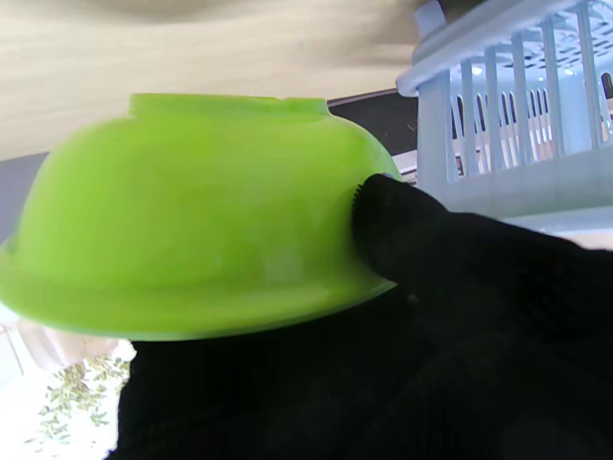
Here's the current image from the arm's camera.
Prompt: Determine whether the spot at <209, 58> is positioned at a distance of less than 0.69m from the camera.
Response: Yep.

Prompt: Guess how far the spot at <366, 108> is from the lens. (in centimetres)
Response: 54.3cm.

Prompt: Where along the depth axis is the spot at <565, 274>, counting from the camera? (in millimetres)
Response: 57mm.

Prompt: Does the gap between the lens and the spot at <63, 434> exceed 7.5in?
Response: Yep.

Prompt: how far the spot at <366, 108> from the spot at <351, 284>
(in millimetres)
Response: 495mm.

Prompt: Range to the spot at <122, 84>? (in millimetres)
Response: 301mm.

